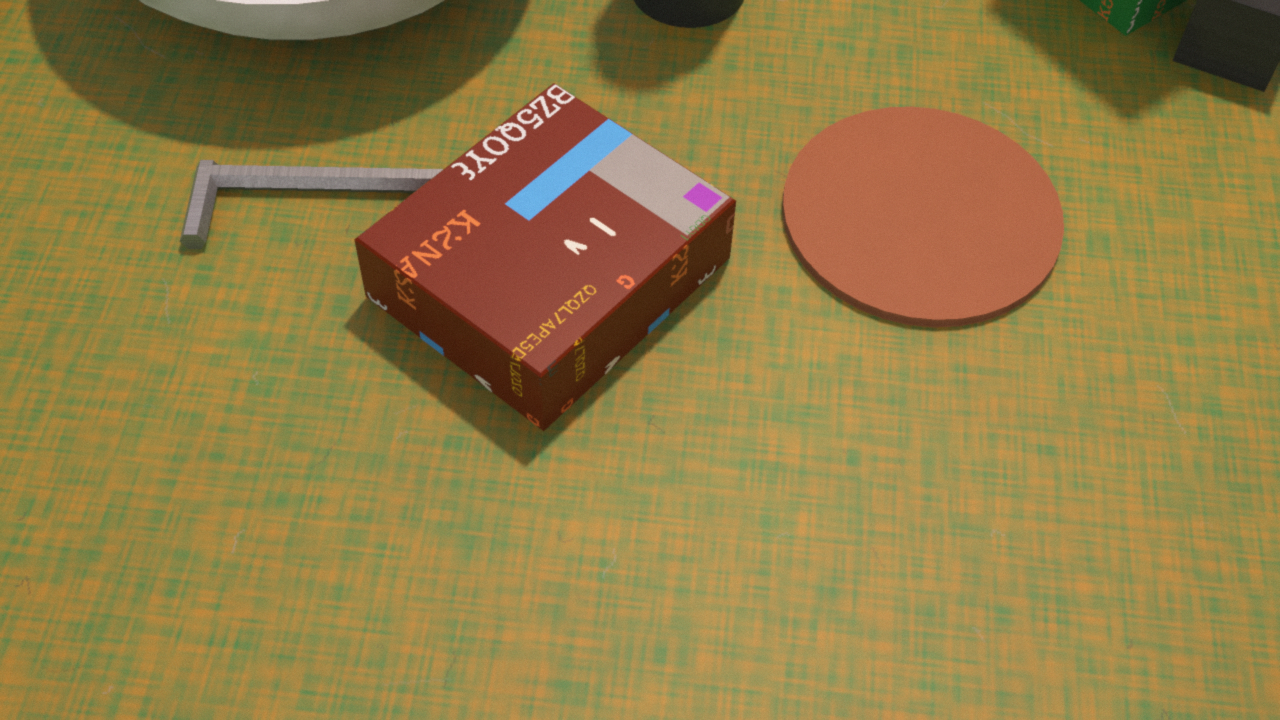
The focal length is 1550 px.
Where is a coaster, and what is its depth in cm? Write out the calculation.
Position in the image: (922, 216)
Endpoints: (785, 184), (1060, 249)
Apparent span = sqrt((1060 - 785)^2 + (249 - 184)^2) = 283 px
Actual span: about 8.9 cm
Depth = focal length * actual span / apparent span = 1550 * 8.9 / 283 = 48.7 cm
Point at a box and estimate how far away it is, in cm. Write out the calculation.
Position in the image: (546, 252)
Endpoints: (435, 348), (652, 146)
Apparent span = sqrt((652 - 435)^2 + (348 - 146)^2) = 296 px
Actual span: about 9.1 cm
Depth = focal length * actual span / apparent span = 1550 * 9.1 / 296 = 47.7 cm
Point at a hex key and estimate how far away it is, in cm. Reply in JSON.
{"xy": [286, 181], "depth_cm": 49.6}
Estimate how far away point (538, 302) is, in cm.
44.0
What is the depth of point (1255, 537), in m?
0.435
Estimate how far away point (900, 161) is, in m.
0.509
